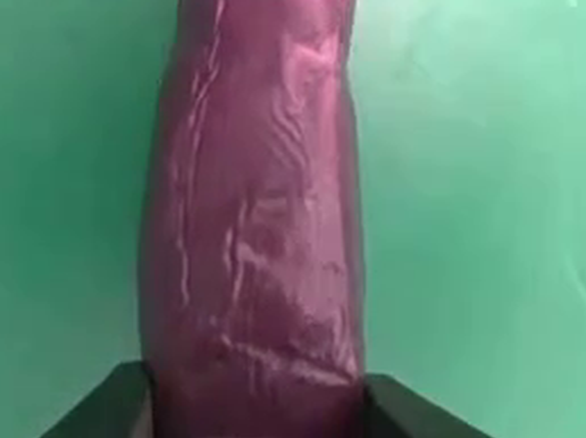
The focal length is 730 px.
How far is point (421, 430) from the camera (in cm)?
8.5
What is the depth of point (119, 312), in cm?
14.1
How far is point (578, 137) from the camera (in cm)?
12.7
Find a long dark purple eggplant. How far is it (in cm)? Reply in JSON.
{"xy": [250, 203], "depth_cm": 9.3}
